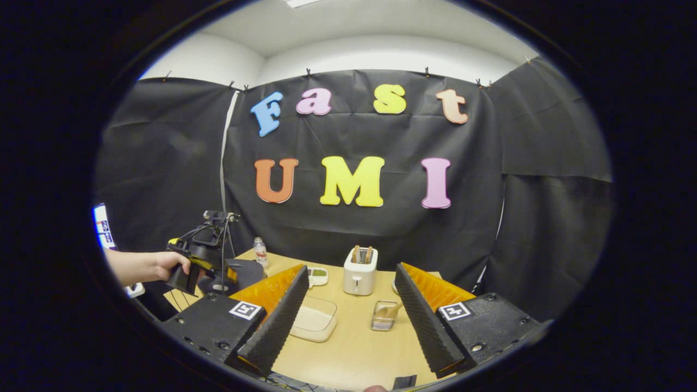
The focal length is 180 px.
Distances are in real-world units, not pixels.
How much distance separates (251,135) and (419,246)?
135.7cm

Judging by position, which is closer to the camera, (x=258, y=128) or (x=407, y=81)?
(x=407, y=81)

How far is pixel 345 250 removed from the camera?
98.1 centimetres

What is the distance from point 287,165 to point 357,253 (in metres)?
0.71

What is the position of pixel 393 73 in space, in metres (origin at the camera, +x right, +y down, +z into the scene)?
(0.298, -0.989, 0.882)

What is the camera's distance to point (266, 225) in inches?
41.17

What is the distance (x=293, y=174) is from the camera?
3.323ft

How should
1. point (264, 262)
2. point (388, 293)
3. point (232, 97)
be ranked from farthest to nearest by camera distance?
1. point (232, 97)
2. point (264, 262)
3. point (388, 293)

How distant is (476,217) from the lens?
2.699 ft

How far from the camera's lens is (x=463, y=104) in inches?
32.18

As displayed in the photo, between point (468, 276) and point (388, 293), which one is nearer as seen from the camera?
point (388, 293)

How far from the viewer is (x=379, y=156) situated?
95.5 centimetres

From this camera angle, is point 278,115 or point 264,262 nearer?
point 264,262

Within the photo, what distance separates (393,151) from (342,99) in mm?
517

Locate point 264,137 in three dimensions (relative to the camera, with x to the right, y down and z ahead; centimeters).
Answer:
(-58.5, -47.7, 101.8)

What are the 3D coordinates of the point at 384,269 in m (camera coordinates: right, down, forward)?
(0.197, 0.466, 0.949)

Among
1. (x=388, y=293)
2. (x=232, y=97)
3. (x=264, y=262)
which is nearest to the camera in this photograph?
(x=388, y=293)

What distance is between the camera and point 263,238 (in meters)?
1.05

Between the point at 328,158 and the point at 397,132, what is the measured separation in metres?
0.45

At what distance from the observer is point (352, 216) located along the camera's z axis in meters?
0.98

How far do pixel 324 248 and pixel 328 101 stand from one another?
1052mm

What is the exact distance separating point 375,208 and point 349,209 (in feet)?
0.49

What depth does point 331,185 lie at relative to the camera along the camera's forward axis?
1004 millimetres
